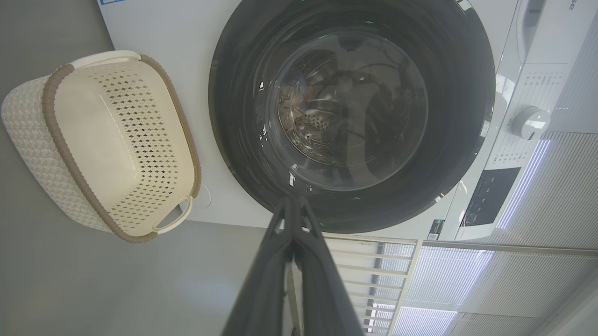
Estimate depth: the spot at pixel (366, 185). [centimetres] Its depth is about 45.4 centimetres.
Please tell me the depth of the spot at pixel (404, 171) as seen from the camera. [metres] The camera is 0.426 metres from the spot at pixel (404, 171).
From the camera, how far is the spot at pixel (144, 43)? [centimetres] I'd estimate 39.4 centimetres.
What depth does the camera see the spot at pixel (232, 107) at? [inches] It's about 15.4 inches away.
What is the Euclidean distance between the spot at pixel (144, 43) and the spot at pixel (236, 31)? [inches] They're about 7.5 inches apart.
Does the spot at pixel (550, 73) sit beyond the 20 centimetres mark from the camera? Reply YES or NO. YES
